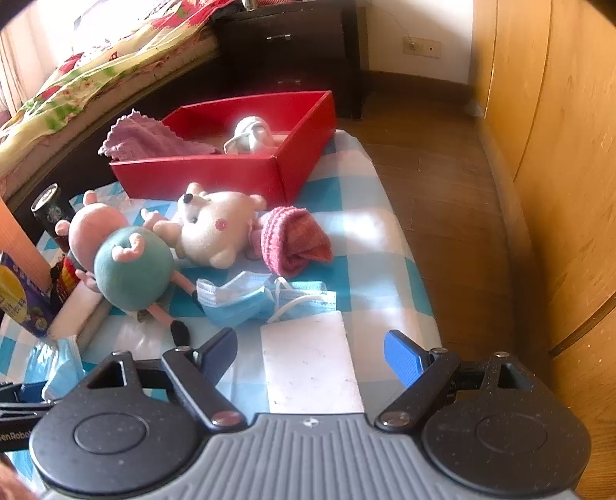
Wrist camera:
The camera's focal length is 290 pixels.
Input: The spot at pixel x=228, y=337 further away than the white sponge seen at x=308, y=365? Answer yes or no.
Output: no
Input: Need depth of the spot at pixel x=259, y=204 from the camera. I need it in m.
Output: 0.257
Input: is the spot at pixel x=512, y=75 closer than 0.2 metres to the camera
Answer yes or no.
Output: no
